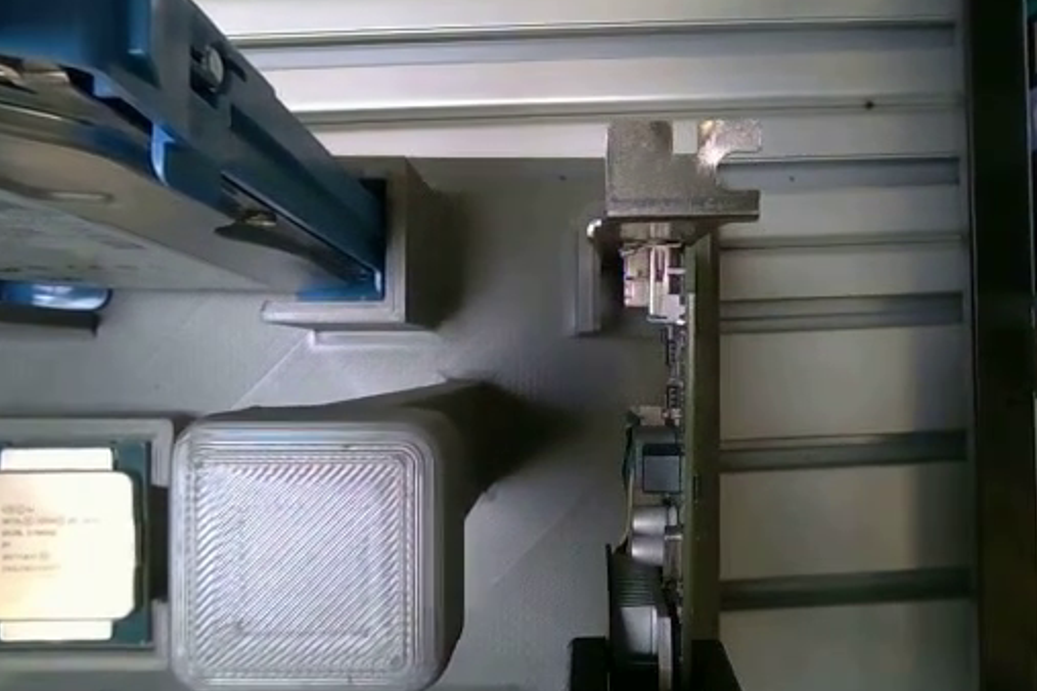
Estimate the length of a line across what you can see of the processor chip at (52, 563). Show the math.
True size ≈ 3.7 cm
Endpoints: (52, 473), (52, 620)
Size in the image = 620 − 473 = 147 px
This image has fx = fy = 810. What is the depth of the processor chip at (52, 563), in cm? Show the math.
Depth = focal length × true size ÷ size in the image = 810 × 3.7 ÷ 147 = 20.4 cm
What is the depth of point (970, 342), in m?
0.217
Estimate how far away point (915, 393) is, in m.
0.228
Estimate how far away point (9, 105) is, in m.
0.079
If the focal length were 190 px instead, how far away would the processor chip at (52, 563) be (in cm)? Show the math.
Depth = focal length × true size ÷ size in the image = 190 × 3.7 ÷ 147 = 4.8 cm
